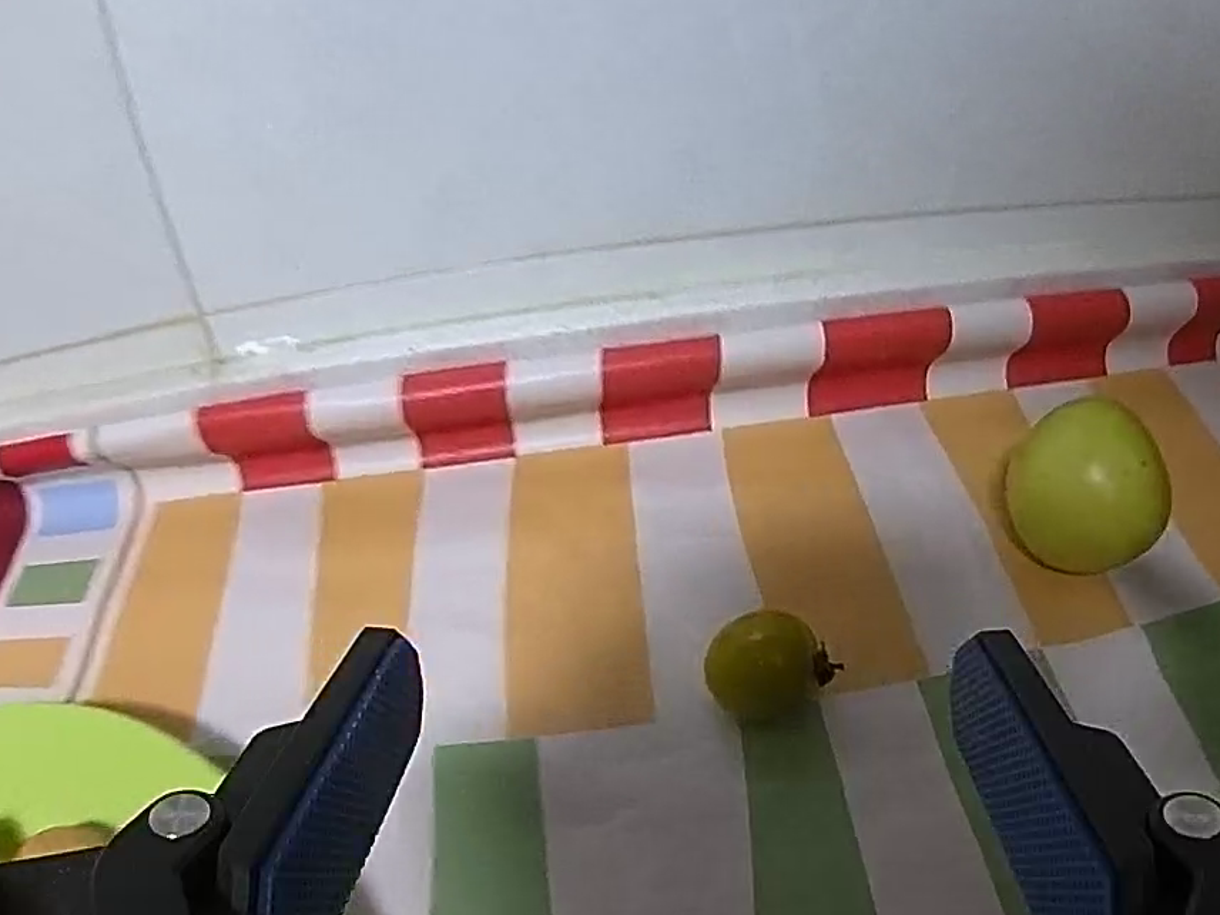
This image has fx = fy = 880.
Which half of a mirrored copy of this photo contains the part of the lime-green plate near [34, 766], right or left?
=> right
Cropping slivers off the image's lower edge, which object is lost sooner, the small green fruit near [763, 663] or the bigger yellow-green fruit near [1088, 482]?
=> the small green fruit
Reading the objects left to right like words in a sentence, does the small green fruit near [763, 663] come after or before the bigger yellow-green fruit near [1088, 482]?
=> before
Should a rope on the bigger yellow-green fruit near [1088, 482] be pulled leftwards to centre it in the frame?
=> yes
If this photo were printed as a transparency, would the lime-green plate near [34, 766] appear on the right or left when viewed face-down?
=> right
